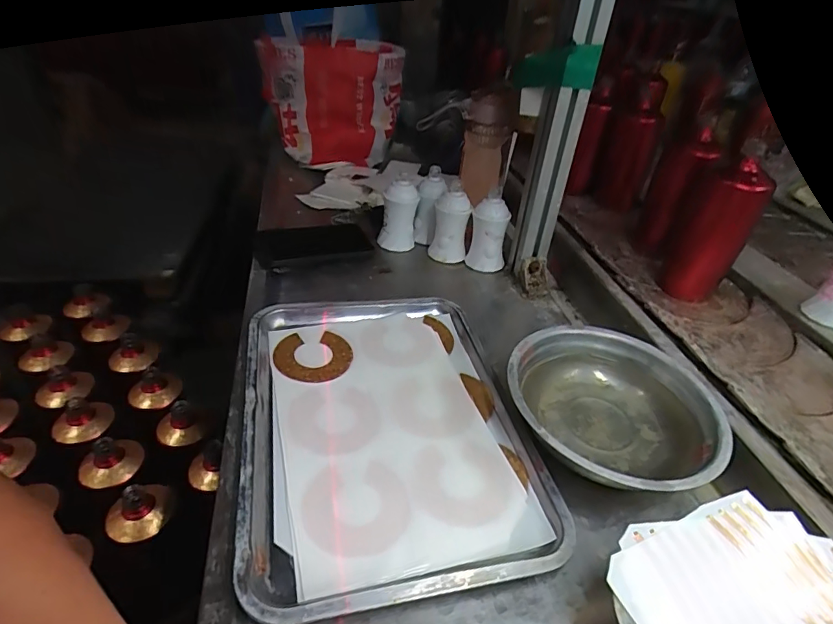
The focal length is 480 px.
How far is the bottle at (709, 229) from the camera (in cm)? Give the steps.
Edges: (752, 157), (674, 298)
Real span ≈ 21.7 cm
Span in the image = √((752 − 674)² + (298 − 157)²) = 161 px
Depth = focal length × real span ÷ span in the image = 480 × 21.7 ÷ 161 = 64.7 cm
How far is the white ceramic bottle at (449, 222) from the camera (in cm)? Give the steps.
Edges: (457, 179), (444, 264)
Real span ≈ 13.2 cm
Span in the image = √((457 − 444)² + (264 − 179)²) = 86 px
Depth = focal length × real span ÷ span in the image = 480 × 13.2 ÷ 86 = 73.7 cm
